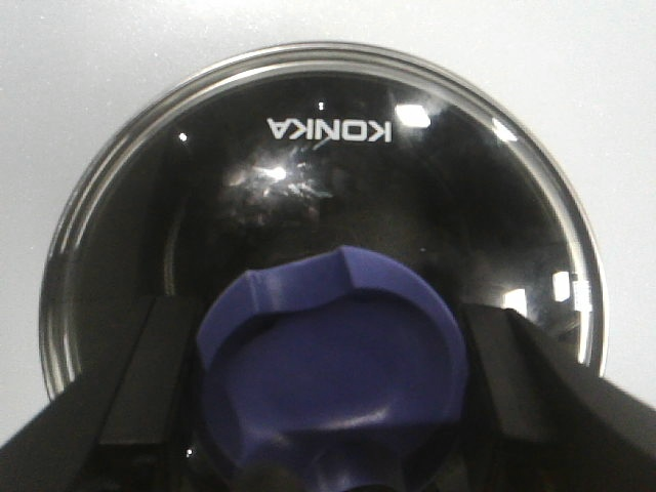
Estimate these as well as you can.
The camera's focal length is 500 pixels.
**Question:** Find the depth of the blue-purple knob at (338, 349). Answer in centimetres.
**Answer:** 11.2 centimetres

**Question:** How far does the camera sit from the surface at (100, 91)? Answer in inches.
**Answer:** 9.4 inches

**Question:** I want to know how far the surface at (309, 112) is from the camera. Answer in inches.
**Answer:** 5.9 inches

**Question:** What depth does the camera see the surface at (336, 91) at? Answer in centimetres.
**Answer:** 15.0 centimetres

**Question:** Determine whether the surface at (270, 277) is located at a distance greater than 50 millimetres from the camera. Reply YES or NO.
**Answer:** YES

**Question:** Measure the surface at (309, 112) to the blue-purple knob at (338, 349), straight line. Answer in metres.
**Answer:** 0.072 metres

